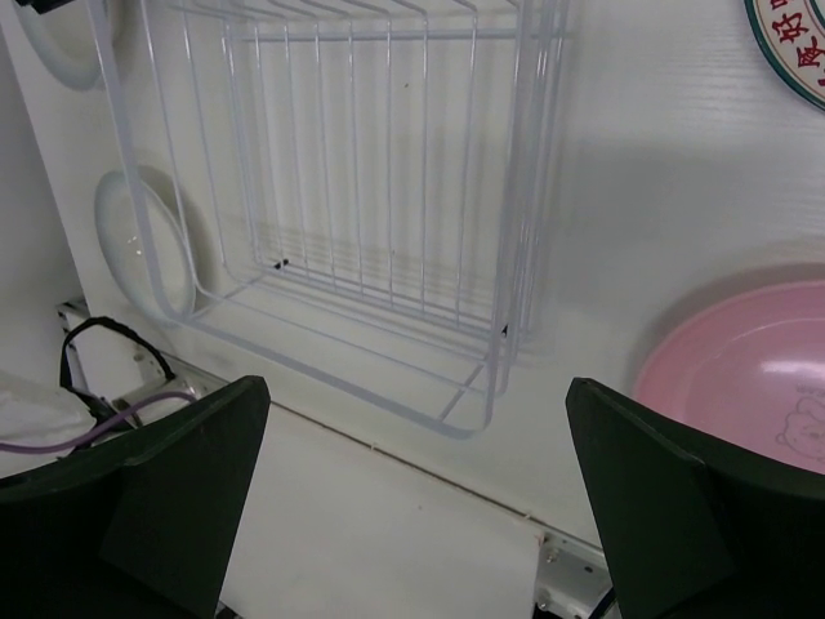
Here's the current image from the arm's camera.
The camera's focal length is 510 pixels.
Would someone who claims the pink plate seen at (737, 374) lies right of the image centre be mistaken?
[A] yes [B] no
[B] no

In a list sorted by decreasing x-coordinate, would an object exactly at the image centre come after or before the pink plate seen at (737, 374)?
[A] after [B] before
[A] after

